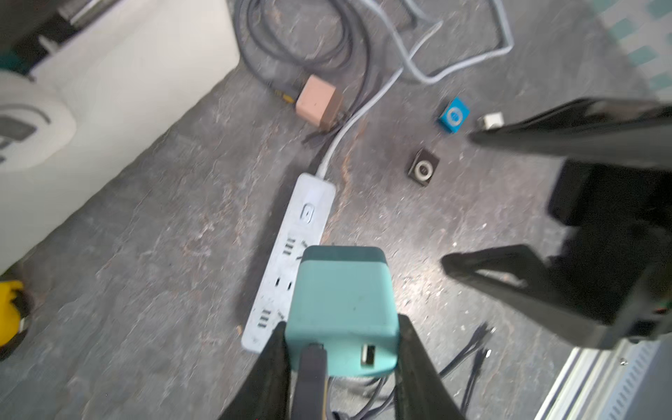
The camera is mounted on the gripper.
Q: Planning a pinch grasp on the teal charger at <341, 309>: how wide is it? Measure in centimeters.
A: ~3.8 centimeters
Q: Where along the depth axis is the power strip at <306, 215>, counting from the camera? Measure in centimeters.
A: ~24.9 centimeters
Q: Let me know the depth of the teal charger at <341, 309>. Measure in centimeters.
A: ~8.3 centimeters
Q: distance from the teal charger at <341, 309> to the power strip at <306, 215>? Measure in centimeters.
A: ~17.2 centimeters
